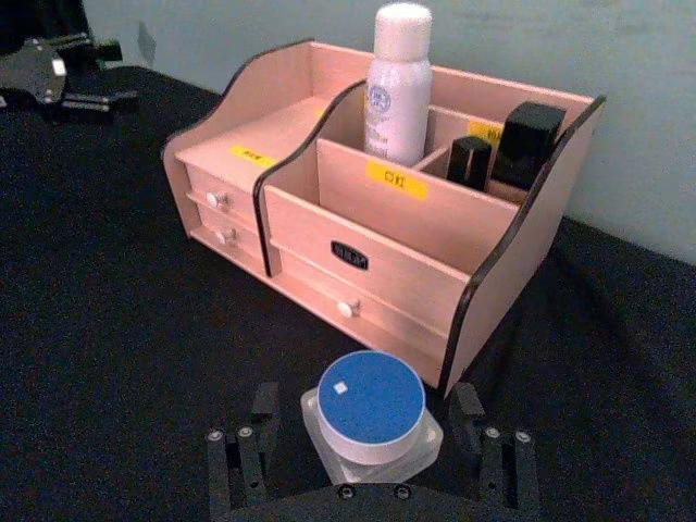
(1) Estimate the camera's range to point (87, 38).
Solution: Approximately 0.405 m.
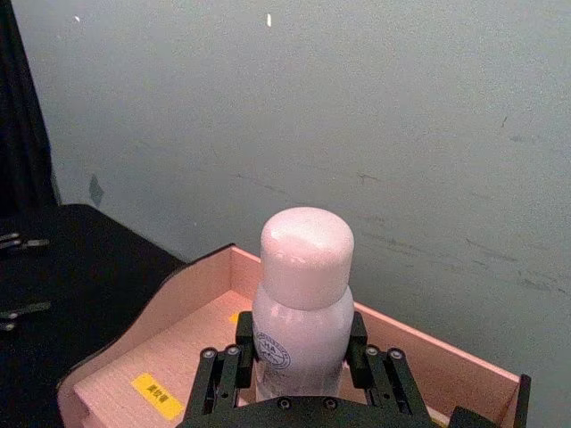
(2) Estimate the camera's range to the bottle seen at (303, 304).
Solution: Approximately 0.121 m.
